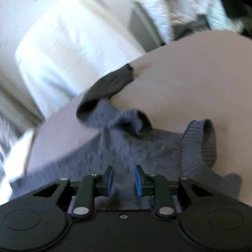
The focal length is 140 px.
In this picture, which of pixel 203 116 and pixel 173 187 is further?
pixel 203 116

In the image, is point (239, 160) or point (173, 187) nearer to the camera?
point (173, 187)

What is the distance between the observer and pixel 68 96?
897mm

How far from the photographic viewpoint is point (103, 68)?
2.547ft

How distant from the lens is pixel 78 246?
33mm

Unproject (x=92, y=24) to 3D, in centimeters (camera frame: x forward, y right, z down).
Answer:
(61.8, -17.2, -54.7)

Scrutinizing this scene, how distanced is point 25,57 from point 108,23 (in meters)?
0.58

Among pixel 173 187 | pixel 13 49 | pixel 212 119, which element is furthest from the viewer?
pixel 13 49

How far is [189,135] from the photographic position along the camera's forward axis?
0.20 meters

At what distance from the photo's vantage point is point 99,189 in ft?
0.28

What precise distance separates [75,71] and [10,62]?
2.672 feet

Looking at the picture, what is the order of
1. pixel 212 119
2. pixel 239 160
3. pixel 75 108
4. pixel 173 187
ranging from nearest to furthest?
1. pixel 173 187
2. pixel 239 160
3. pixel 212 119
4. pixel 75 108

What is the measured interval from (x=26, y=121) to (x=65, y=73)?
0.72 meters

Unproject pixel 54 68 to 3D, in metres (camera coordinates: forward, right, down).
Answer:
(0.727, -0.422, -0.349)

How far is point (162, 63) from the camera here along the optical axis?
0.43m

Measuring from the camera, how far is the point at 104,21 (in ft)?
2.04

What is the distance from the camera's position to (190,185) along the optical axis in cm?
7.8

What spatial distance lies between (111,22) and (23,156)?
0.88 meters

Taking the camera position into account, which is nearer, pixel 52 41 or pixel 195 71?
pixel 195 71

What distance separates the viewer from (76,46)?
0.69 m

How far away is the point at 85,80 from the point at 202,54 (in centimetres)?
64.1

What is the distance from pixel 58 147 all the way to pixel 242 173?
1.766 feet

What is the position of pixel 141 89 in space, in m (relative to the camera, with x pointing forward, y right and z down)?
(0.407, 0.044, -0.105)
